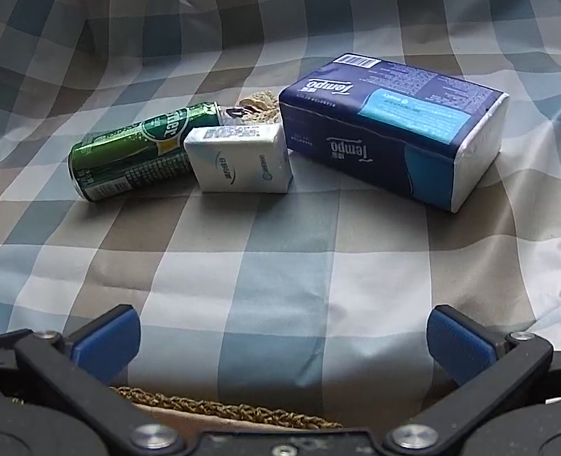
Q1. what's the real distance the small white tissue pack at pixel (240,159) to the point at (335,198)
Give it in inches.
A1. Estimated: 3.0 inches.

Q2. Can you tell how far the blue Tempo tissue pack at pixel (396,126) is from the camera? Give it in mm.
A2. It's 286 millimetres away.

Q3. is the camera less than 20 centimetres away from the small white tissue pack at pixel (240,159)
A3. no

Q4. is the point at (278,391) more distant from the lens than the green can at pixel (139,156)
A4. no

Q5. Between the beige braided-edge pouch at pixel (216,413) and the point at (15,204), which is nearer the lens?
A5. The beige braided-edge pouch at pixel (216,413) is closest.

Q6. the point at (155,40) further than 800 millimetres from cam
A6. no

